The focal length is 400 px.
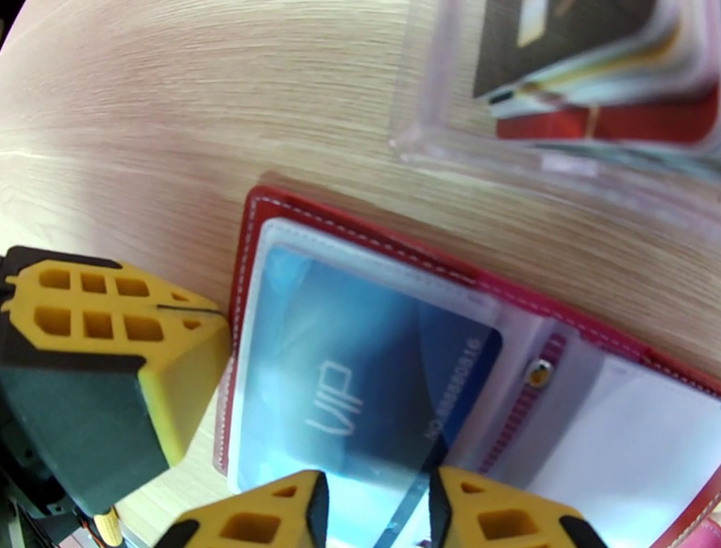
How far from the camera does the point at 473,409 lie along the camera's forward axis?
0.083m

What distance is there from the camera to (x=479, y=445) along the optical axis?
8.4 centimetres

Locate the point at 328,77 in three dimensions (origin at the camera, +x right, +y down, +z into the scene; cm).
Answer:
(-0.8, -4.5, 8.4)

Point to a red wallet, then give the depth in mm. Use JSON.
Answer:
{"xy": [256, 226], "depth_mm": 97}

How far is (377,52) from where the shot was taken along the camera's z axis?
7.8 centimetres

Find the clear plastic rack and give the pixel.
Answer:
[455, 153]

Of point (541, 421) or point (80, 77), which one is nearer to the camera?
point (541, 421)

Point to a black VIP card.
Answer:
[569, 21]

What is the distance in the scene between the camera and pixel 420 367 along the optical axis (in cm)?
8.4

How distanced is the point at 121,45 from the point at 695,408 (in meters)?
0.216

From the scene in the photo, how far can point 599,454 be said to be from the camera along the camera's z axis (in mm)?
76

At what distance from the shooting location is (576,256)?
73 millimetres

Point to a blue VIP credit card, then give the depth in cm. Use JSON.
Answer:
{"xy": [361, 370], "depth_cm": 8.9}

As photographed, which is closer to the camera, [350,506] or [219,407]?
[350,506]

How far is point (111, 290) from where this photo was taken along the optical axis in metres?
0.087

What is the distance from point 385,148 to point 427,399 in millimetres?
56

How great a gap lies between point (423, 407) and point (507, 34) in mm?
84

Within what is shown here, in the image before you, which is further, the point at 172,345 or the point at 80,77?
the point at 80,77

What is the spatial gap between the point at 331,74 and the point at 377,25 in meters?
0.016

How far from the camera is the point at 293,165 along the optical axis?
9.2 centimetres

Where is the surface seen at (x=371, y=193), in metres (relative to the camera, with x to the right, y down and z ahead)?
(0.002, -0.018, 0.087)
